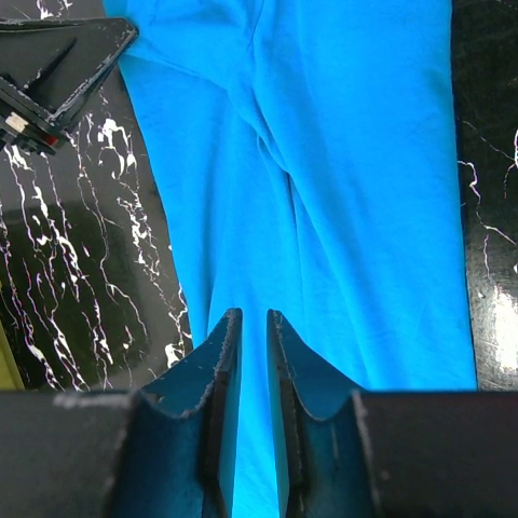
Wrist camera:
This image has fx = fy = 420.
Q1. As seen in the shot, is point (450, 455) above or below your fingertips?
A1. Point (450, 455) appears below the fingertips in the shot.

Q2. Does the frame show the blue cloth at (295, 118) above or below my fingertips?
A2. The blue cloth at (295, 118) appears above the fingertips in the frame.

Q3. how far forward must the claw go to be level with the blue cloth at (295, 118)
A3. Approx. 13.6 cm.

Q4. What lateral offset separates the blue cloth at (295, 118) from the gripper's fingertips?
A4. Around 2.3 cm to the right.

